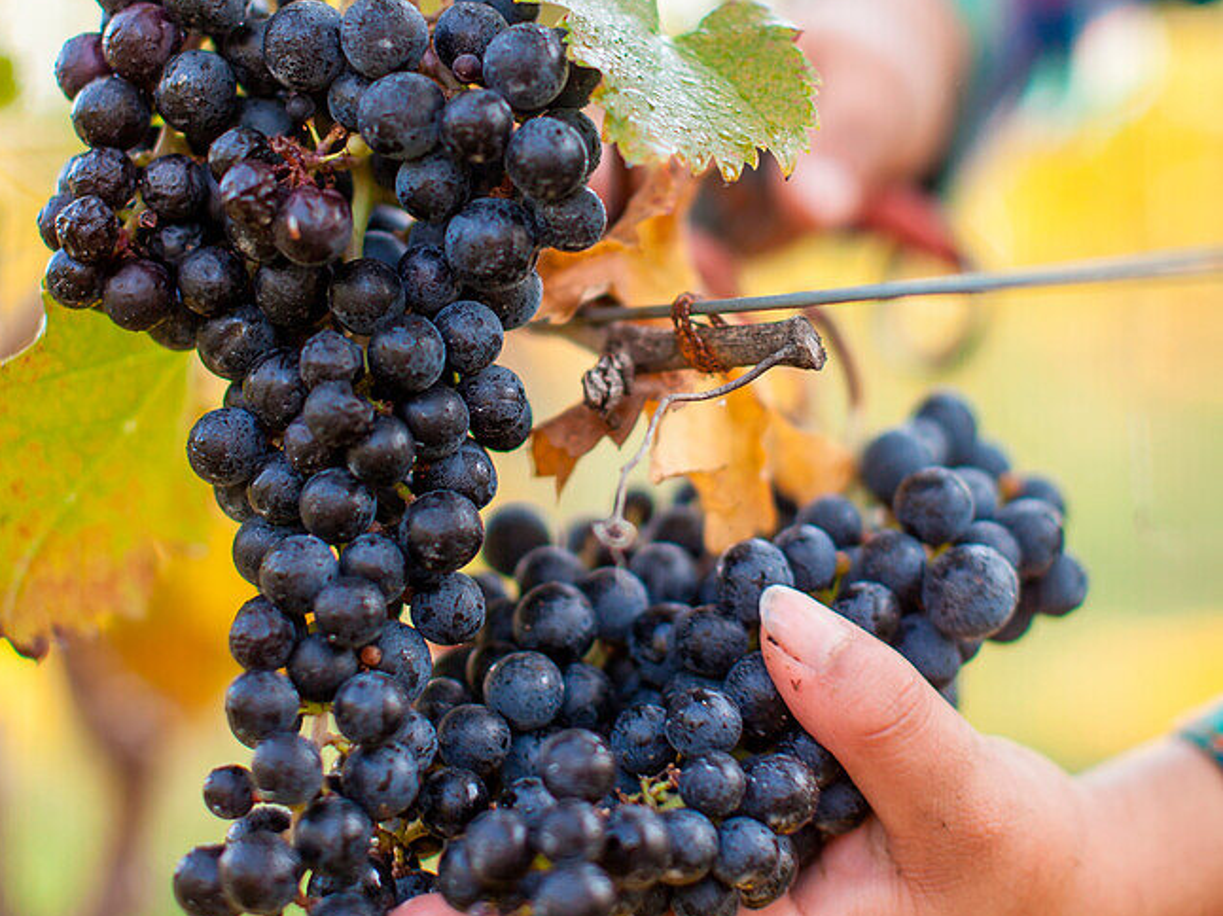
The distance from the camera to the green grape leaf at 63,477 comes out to 14 inches.
